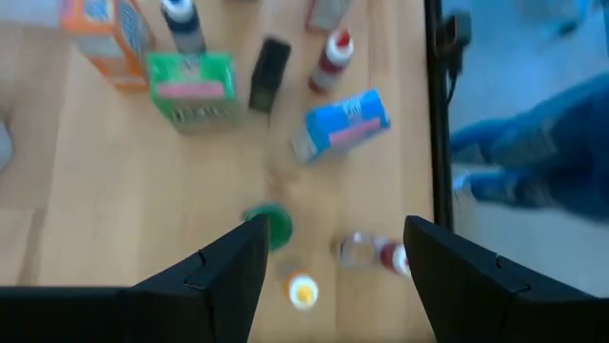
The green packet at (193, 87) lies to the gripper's left.
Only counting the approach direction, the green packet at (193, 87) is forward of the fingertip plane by seventeen centimetres.
